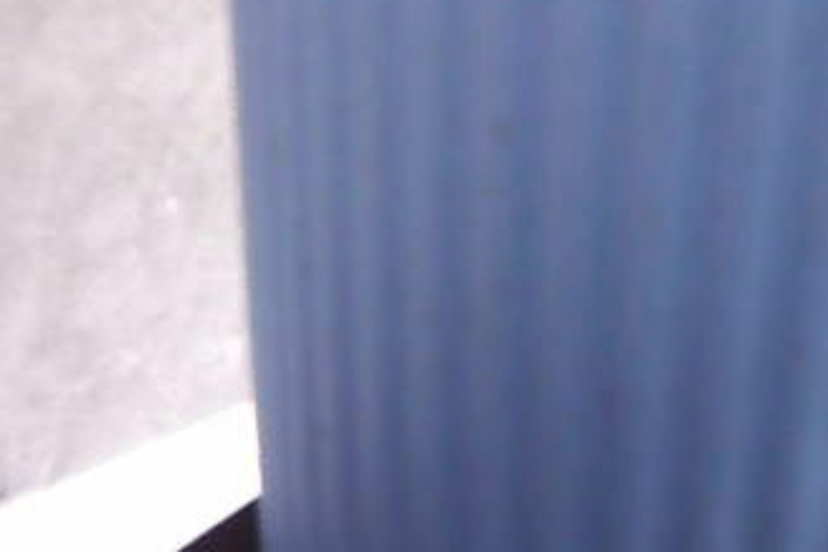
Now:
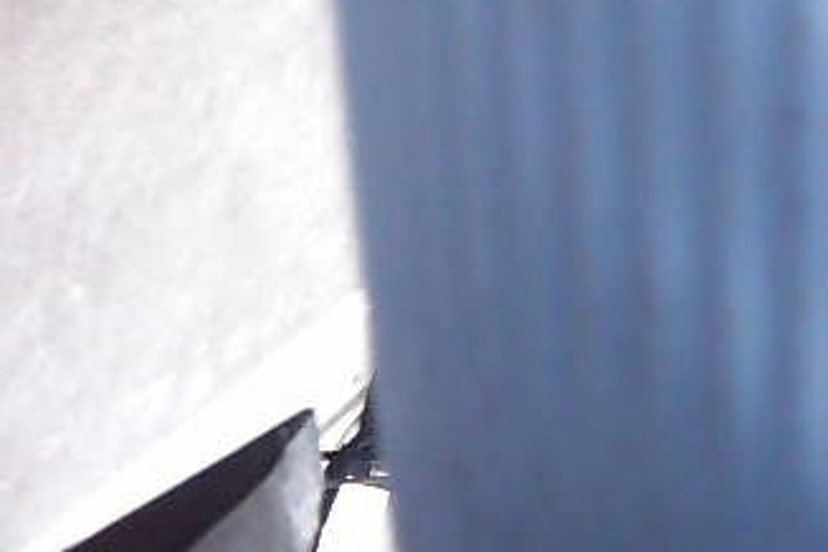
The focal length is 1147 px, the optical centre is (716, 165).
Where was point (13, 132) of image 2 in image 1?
[137, 24]
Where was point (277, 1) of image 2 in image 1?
out of view
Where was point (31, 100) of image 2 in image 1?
out of view
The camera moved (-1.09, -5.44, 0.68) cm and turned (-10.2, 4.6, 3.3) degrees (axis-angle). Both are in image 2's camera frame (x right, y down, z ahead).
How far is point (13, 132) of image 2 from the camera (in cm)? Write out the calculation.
Same point in image 1: (137, 24)
Lens distortion: small
Corrected for the turn = (137, 24) rotated by (10.2, -4.6, -3.3) degrees = (-23, -162)
Shift in y = -162 - 132 = -294 px
Pixels from centre = -162 - 165 = -327 px
Depth = (focal length * move down - pixels from centre * move ahead) / shift = (1147 * (-5.44) - (-327) * 0.68) / (-294) = (-6239.68 - (-222.36)) / (-294) = -6017.32 / (-294) = 20.5 cm
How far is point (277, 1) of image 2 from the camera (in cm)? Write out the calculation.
Same point in image 1: out of view, so can't triangulate
Depth: about 27.3 cm
